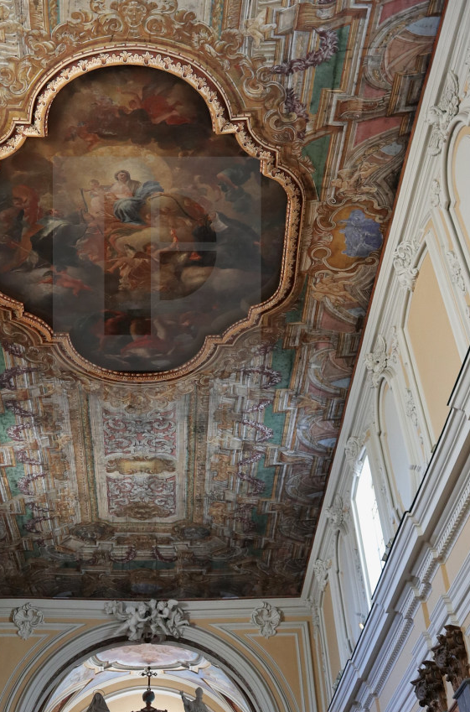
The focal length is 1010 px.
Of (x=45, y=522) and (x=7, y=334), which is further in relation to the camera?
(x=45, y=522)

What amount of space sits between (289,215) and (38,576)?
11740 mm

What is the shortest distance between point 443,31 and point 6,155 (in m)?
5.49

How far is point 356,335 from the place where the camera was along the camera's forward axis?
15.7 metres

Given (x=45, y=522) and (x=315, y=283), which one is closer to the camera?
(x=315, y=283)

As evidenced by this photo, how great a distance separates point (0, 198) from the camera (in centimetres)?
1315

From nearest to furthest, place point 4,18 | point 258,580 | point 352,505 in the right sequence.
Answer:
point 4,18, point 352,505, point 258,580

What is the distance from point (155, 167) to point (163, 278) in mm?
2053

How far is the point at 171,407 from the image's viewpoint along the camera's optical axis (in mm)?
17187

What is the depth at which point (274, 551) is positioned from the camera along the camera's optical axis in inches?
849

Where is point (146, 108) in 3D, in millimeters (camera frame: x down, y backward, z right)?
(-3083, -12398, -1102)

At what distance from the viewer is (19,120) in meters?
12.2

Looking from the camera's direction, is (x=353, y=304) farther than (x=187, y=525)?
No

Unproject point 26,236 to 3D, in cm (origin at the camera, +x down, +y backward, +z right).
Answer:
(-164, -1371, -287)

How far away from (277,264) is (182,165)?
2.25 m

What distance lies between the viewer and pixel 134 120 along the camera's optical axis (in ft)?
41.1

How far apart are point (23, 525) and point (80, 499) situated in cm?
149

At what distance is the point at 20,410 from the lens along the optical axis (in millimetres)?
16860

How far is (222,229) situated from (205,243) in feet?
1.24

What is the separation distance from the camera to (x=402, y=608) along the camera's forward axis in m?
14.0

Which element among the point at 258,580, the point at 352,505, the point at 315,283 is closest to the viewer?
the point at 315,283

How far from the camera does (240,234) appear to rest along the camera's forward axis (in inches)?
553

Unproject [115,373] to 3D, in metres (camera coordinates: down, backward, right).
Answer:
(0.27, -16.24, -1.92)
